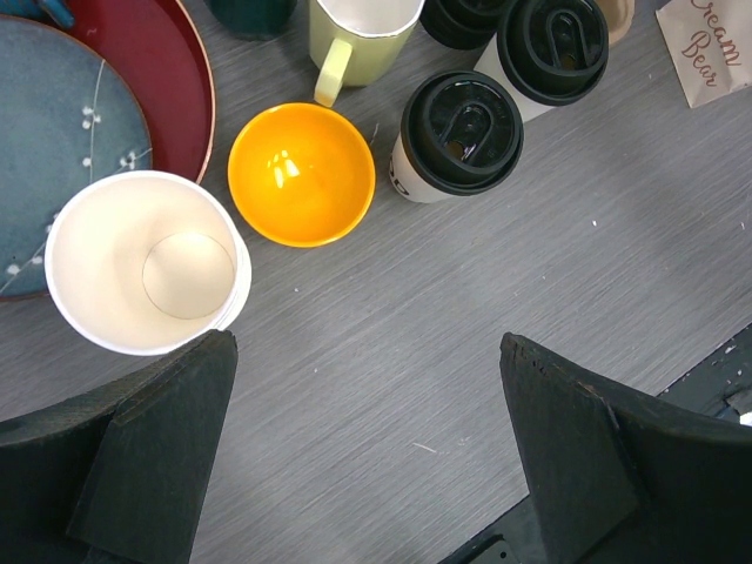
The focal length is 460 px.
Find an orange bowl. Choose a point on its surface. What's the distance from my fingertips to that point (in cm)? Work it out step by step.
Where the fingertips would meet: at (366, 341), depth ≈ 14.9 cm
Orange bowl: at (301, 173), depth ≈ 39.1 cm
Forward = object depth - fingertip depth = 39.1 - 14.9 = 24.2 cm
Right of the fingertips ≈ -6.1 cm
Down from the fingertips ≈ -11.2 cm
Straight-line distance = √(forward² + right² + down²) = √(24.2² + (-6.1)² + (-11.2)²) = 27.4 cm
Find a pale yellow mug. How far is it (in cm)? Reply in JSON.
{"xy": [358, 35], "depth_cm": 30.9}
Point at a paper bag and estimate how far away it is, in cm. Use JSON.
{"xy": [706, 32], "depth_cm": 45.4}
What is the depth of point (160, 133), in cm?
37.9
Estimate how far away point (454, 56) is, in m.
0.443
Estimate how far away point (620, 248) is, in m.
0.475
